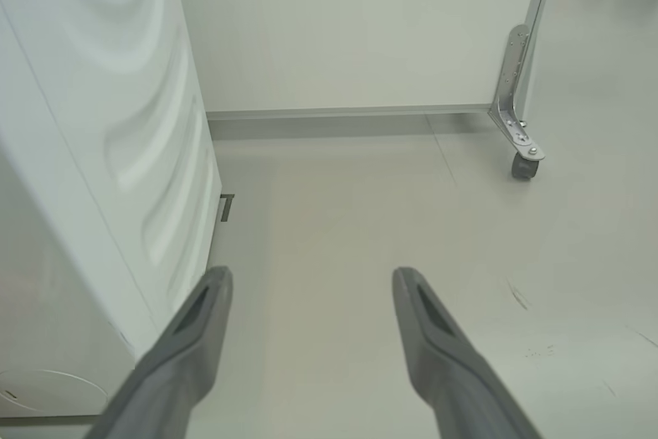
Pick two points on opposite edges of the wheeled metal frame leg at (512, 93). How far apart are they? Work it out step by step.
Real span ≈ 26.6 cm
Edge pixels: (507, 47), (522, 178)
Span in the image = √((522 - 507)² + (178 - 47)²) = 132 px
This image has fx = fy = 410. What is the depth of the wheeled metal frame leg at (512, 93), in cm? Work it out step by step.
Distance from the camera = focal length × real span / span in the image = 410 × 26.6 / 132 = 82.6 cm
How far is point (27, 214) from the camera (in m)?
0.263
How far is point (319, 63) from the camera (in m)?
0.825
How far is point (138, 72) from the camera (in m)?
0.425
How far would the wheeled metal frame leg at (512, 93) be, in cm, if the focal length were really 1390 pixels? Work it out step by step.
Distance from the camera = focal length × real span / span in the image = 1390 × 26.6 / 132 = 280.1 cm
